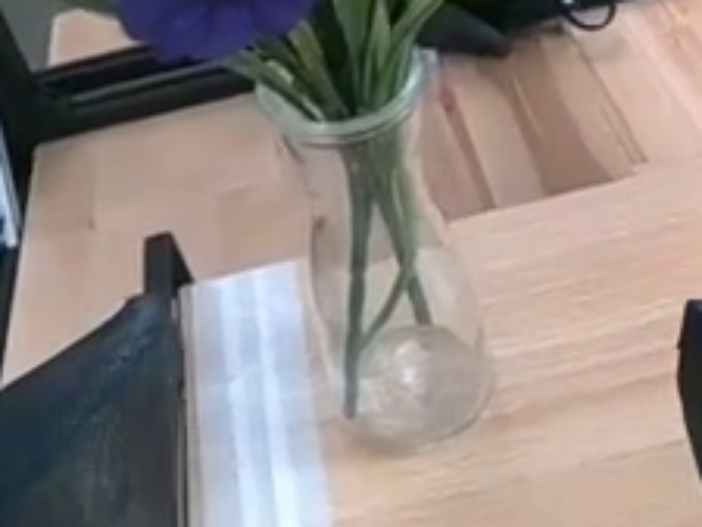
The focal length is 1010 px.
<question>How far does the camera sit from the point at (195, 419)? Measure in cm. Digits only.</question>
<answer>38.2</answer>
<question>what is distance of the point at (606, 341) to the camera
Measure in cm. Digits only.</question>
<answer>37.0</answer>
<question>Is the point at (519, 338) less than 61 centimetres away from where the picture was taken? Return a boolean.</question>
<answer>true</answer>
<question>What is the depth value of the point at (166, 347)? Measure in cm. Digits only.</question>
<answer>9.7</answer>
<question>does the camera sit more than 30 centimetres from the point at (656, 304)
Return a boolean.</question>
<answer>true</answer>
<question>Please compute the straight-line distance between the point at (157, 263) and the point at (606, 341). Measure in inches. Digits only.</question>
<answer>6.8</answer>
